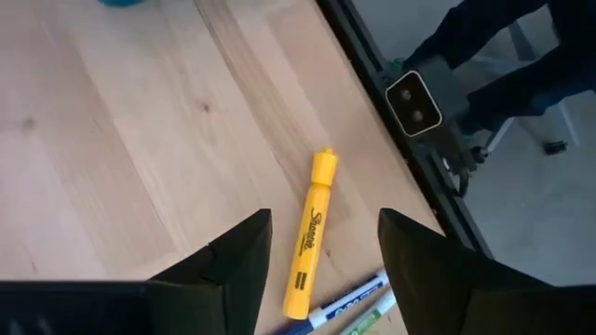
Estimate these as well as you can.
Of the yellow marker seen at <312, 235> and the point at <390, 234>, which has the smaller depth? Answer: the point at <390, 234>
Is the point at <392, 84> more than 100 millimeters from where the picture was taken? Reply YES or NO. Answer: YES
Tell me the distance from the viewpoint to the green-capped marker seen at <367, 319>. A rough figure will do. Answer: 22 centimeters
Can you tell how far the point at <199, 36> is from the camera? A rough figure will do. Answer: 24 centimeters
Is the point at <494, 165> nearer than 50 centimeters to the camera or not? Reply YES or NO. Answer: NO
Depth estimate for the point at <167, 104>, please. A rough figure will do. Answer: 23 centimeters
